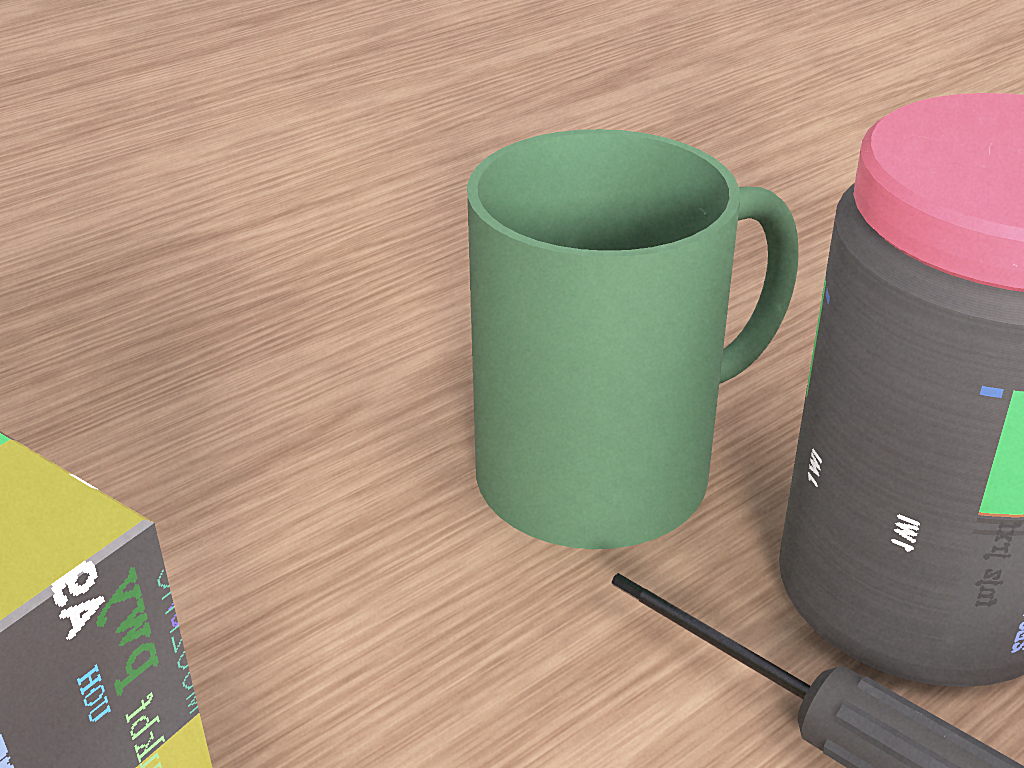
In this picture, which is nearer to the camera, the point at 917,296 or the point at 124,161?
the point at 917,296

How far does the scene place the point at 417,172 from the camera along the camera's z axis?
0.59 metres

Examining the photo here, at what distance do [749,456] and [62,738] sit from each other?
296 millimetres

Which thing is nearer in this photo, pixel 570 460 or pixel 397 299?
pixel 570 460

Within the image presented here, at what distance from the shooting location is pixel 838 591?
1.100ft

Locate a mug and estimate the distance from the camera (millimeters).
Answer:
[608, 328], 337 millimeters

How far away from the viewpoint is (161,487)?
0.41m

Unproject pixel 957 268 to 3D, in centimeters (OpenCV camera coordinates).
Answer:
(9.6, -2.5, 27.0)

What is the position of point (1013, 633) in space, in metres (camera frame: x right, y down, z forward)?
(0.129, 0.064, 0.323)

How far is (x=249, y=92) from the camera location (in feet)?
2.19

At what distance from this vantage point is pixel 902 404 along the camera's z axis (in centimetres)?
29.2

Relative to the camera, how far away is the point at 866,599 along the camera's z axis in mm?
328

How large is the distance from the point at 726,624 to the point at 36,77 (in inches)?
20.34

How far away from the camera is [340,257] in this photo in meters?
0.53

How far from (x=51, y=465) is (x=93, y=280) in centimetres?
36.9

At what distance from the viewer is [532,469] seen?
1.227ft

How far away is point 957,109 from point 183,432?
269mm

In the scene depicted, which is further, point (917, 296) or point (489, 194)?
point (489, 194)
